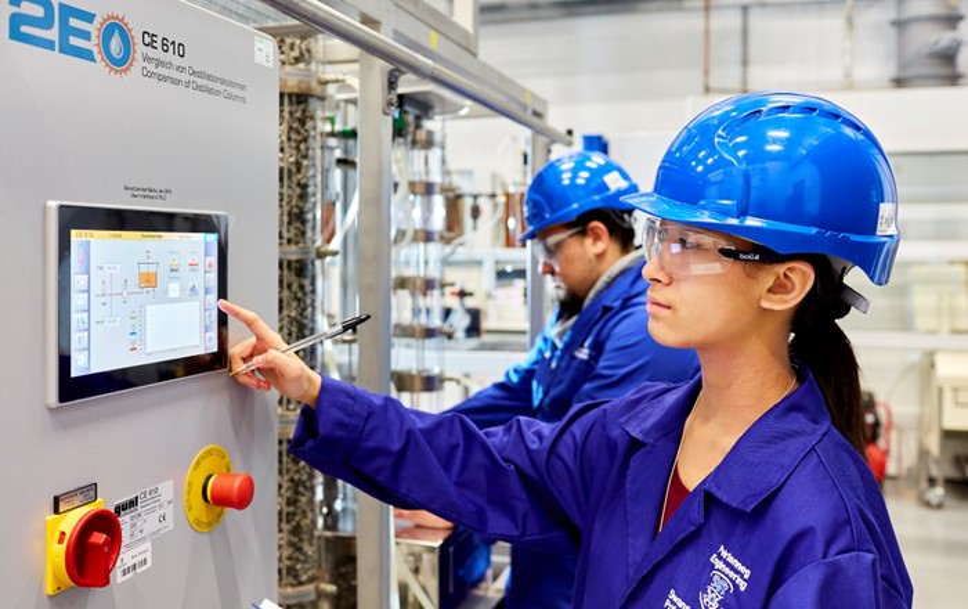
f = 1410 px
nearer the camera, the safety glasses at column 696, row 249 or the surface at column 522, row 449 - the safety glasses at column 696, row 249
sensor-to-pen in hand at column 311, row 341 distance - 137 cm
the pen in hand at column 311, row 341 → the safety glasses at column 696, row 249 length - 38 cm
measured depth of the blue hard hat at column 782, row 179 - 129 cm
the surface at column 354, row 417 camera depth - 144 cm
